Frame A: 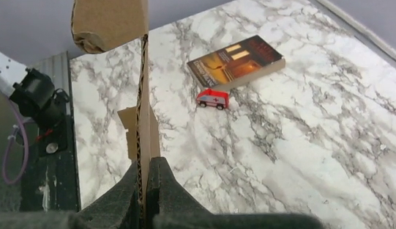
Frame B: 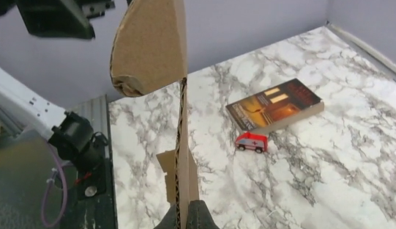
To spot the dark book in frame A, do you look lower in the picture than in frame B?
no

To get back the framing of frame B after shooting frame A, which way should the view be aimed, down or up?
up

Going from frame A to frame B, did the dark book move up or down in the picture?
down

